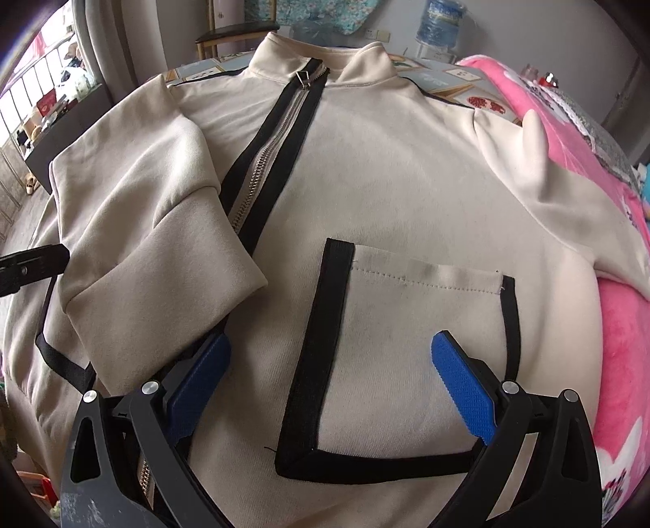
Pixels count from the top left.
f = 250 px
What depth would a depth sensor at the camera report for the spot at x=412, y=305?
~12.4 centimetres
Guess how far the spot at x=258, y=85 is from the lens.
~21.7 centimetres
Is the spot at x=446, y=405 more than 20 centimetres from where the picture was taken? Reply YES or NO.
NO
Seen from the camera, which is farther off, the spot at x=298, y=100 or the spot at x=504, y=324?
the spot at x=298, y=100
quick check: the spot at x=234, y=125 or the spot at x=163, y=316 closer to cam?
the spot at x=163, y=316
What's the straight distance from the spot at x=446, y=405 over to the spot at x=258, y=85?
~32.5 centimetres
